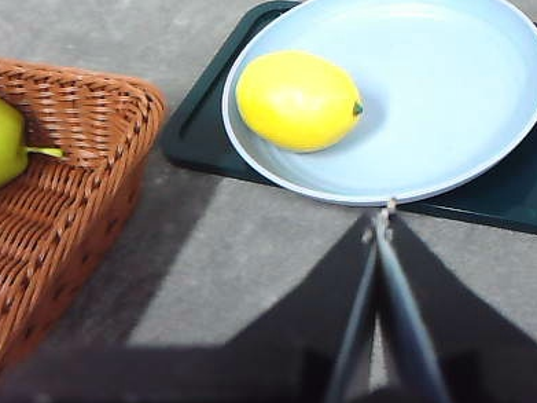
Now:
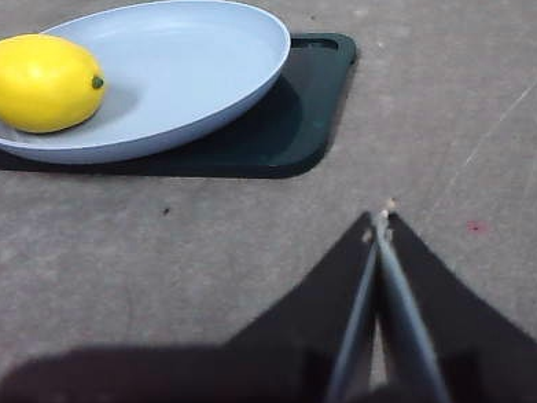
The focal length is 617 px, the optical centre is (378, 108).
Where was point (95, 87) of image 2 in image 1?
[355, 114]
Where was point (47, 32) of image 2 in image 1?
[283, 18]
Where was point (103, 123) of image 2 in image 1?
[355, 141]
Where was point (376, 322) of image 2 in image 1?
on the gripper
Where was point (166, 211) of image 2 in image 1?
hidden
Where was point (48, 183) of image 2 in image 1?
[313, 209]
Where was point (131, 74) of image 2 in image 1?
[370, 74]
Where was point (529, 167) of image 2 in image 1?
out of view
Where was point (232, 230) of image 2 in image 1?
[511, 303]
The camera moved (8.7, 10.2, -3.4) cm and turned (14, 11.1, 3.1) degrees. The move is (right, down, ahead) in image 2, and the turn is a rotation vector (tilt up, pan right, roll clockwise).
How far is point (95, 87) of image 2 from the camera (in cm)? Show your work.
In image 1: (355, 114)
Lens distortion: small
Corrected for the turn = (355, 114) rotated by (-14, -11.1, -3.1) degrees = (234, 276)
Parallax in y = 276 − 87 = 189 px
Pixels from centre = 276 − 108 = 168 px
Depth = (focal length × move down − pixels from centre × move ahead) / parallax = (617 × 10.2 − 168 × (-3.4)) / 189 = (6293.4 − (-571.2)) / 189 = 6864.6 / 189 = 36.3 cm
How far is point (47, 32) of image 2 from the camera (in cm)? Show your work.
In image 1: (283, 18)
Lens distortion: small
Corrected for the turn = (283, 18) rotated by (-14, -11.1, -3.1) degrees = (155, 178)
Parallax in y = 178 − 32 = 146 px
Pixels from centre = 178 − 108 = 70 px
Depth = (focal length × move down − pixels from centre × move ahead) / parallax = (617 × 10.2 − 70 × (-3.4)) / 146 = (6293.4 − (-238)) / 146 = 6531.4 / 146 = 44.7 cm
